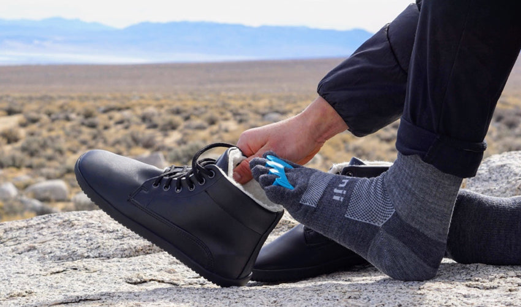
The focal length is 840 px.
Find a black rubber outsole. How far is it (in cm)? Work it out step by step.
Position in the image: (154, 236)
Edge pixels: (74, 172), (243, 285)
Span in the image = sqrt((243 - 74)^2 + (285 - 172)^2) = 203 px
Real span: about 30.0 cm
Depth = focal length * real span / span in the image = 840 * 30.0 / 203 = 124.1 cm
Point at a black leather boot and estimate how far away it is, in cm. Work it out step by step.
Position in the image: (183, 209)
Edge pixels: (76, 163), (262, 242)
Span in the image = sqrt((262 - 76)^2 + (242 - 163)^2) = 202 px
Real span: about 29.4 cm
Depth = focal length * real span / span in the image = 840 * 29.4 / 202 = 122.3 cm
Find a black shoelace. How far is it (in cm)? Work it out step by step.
Position in the image: (189, 171)
Edge pixels: (154, 186), (235, 145)
Span in the image = sqrt((235 - 154)^2 + (186 - 145)^2) = 91 px
Real span: about 13.5 cm
Depth = focal length * real span / span in the image = 840 * 13.5 / 91 = 124.6 cm
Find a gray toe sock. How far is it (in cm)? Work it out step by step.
Position in the image: (373, 211)
Edge pixels: (254, 176), (447, 229)
Span in the image = sqrt((447 - 254)^2 + (229 - 176)^2) = 200 px
Real span: about 26.9 cm
Depth = focal length * real span / span in the image = 840 * 26.9 / 200 = 113.0 cm
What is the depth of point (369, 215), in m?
1.13
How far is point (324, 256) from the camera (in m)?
1.26
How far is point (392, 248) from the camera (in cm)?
112.2
